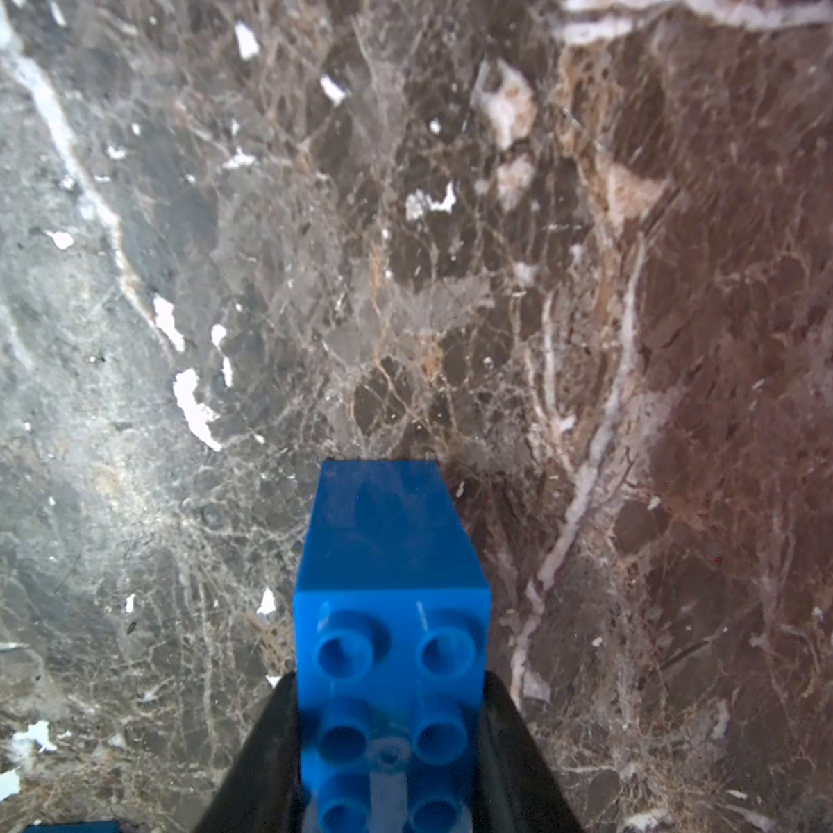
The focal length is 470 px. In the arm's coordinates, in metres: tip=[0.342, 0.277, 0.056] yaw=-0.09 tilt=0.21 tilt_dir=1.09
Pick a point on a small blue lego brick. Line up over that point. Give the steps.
Small blue lego brick: pixel (391, 609)
Spot straight below the gripper: (385, 694)
Gap right in the picture ~ -0.001 m
Gap up in the picture ~ 0.028 m
Picture right, in the arm's axes = (cos(yaw), sin(yaw)) = (cos(-0.09), sin(-0.09)) = (0.996, -0.090)
Picture up, in the arm's axes = (-sin(yaw), cos(yaw)) = (0.090, 0.996)
Move = gap right * picture right + gap up * picture up = -0.001 * (0.996, -0.090) + 0.028 * (0.090, 0.996) = (0.002, 0.028) m
New position = tip + move = (0.342, 0.277) + (0.002, 0.028) = (0.344, 0.305) m
Distance to move = sqrt(0.002**2 + 0.028**2) = 0.028 m
Already lined up (within 0.02 m)? 0.028 >= 0.02, so no
